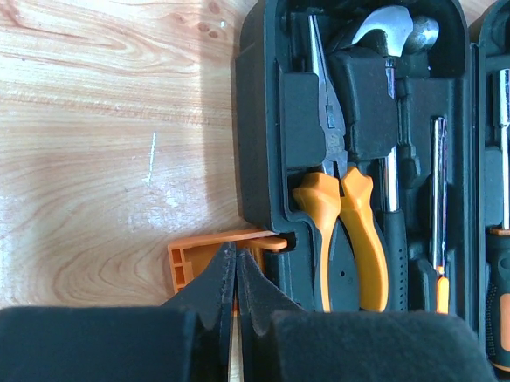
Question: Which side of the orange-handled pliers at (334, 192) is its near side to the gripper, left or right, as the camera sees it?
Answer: Left.

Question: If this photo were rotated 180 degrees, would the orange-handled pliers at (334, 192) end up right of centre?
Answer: No.

